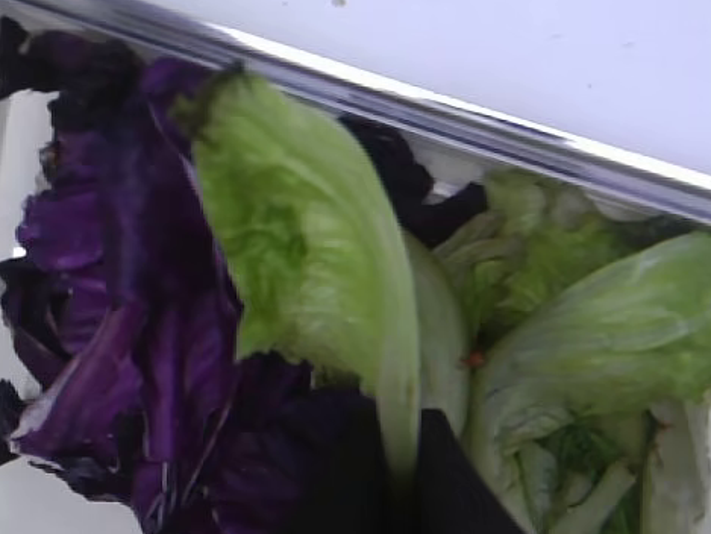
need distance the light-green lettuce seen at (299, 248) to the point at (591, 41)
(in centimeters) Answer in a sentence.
In the real scene, the light-green lettuce seen at (299, 248) and the point at (591, 41) are separated by 10.4 cm, point to point.
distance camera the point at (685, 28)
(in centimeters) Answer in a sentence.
The point at (685, 28) sits 17.6 cm from the camera.
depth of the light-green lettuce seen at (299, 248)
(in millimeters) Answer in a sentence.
The light-green lettuce seen at (299, 248) sits 123 mm from the camera.
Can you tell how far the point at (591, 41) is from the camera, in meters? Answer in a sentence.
In this image, the depth of the point at (591, 41) is roughly 0.181 m.
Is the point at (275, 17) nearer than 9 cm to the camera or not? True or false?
False
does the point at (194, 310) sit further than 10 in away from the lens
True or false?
False
